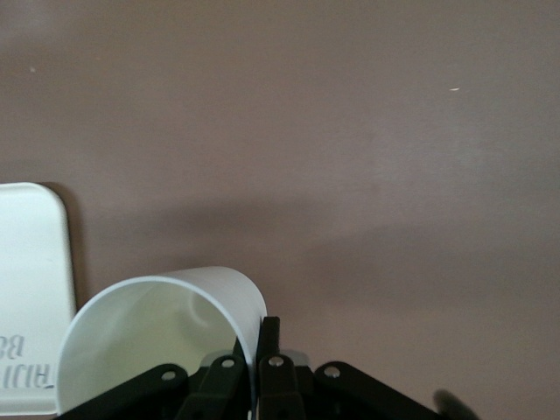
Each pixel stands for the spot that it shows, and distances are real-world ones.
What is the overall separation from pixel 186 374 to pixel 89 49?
0.32m

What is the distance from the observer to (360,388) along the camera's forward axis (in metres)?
0.10

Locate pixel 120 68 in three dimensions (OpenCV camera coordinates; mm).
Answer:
(-149, -131, 308)

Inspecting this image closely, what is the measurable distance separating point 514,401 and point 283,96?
34.1cm

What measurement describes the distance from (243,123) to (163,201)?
10.3 centimetres

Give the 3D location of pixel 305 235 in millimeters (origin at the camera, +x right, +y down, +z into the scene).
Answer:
(21, 22, 305)

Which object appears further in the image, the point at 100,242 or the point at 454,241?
the point at 100,242

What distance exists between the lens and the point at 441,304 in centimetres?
29.9

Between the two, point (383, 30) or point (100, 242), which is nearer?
point (383, 30)

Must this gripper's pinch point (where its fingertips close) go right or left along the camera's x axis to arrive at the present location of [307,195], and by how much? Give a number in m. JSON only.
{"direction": "right", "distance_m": 0.033}

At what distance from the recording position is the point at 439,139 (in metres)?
0.29

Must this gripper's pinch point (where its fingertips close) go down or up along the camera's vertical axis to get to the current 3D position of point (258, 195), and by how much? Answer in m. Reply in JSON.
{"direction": "up", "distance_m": 0.074}

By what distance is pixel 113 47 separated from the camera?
1.009 ft

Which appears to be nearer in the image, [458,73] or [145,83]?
[458,73]

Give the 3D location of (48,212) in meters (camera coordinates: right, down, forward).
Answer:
(-0.221, 0.001, 0.317)

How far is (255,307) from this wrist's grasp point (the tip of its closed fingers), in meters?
0.01

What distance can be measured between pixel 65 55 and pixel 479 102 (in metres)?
0.38

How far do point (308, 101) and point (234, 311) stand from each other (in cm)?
21.5

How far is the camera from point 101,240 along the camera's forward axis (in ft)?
1.05

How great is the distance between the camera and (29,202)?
319 millimetres

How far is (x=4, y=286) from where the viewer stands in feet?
1.07

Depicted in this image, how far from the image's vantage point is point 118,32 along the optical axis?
306mm

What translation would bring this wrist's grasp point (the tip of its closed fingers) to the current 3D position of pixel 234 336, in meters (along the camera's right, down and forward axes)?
(-0.019, 0.017, 0.044)

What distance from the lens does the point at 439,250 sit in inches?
11.69

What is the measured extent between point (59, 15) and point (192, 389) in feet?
1.17
